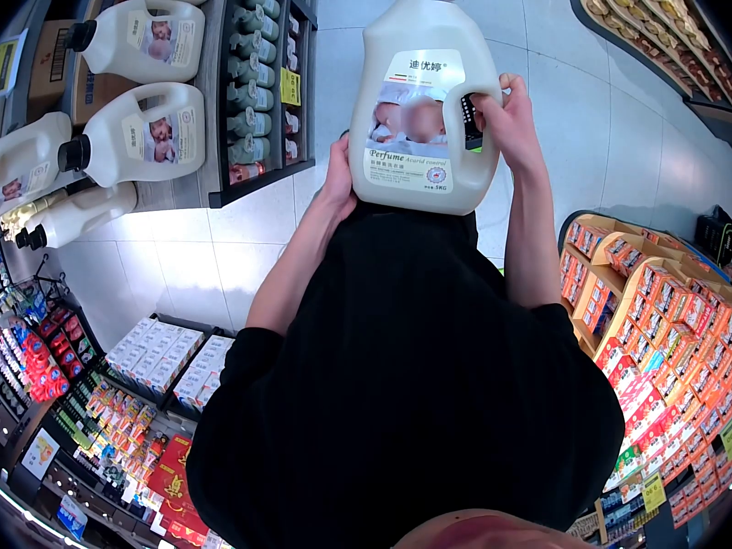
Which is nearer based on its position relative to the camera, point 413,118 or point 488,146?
point 413,118

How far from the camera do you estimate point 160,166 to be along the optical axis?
398 mm

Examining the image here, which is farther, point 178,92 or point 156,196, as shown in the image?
point 156,196

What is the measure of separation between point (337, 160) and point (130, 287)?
2879 mm

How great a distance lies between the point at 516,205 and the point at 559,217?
1.358 meters

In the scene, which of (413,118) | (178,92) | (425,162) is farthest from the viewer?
(178,92)

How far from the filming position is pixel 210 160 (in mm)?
547

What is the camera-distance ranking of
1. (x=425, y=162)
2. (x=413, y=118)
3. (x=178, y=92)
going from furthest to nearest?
(x=178, y=92), (x=425, y=162), (x=413, y=118)

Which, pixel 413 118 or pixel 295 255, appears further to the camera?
pixel 295 255

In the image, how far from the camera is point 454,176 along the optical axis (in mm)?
356

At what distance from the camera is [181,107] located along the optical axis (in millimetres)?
403

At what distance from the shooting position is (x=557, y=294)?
0.353 metres

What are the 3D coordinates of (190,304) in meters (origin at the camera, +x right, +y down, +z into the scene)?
(-1.397, 0.242, 1.924)

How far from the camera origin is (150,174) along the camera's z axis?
379 mm

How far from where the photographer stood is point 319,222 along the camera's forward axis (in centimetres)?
41.1

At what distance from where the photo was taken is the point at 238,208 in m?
1.514

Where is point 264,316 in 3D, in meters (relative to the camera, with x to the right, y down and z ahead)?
(-0.149, 0.062, 0.392)

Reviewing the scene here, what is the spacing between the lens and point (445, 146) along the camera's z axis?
0.319 meters

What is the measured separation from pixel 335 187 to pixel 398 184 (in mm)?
91

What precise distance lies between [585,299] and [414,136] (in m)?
1.401

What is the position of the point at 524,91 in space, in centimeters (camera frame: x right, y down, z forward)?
(20.3, -23.3, 26.0)

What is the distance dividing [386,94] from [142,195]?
74.6 cm

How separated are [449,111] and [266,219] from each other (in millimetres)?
1408
